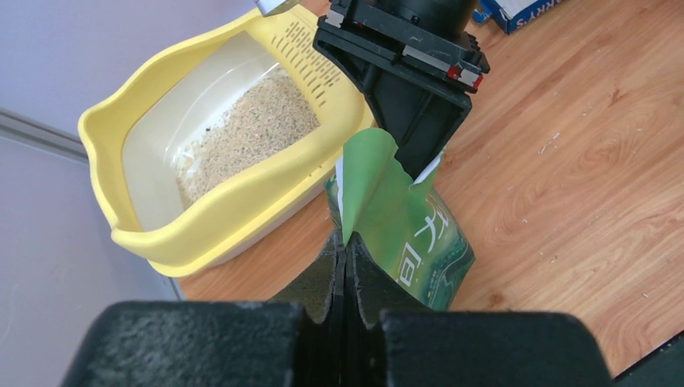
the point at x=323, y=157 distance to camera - 15 inches.
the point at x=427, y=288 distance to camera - 9 inches.
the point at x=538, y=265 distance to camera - 15 inches.
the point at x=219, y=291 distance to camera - 20 inches.
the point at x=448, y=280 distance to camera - 11 inches.
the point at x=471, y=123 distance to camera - 17 inches.
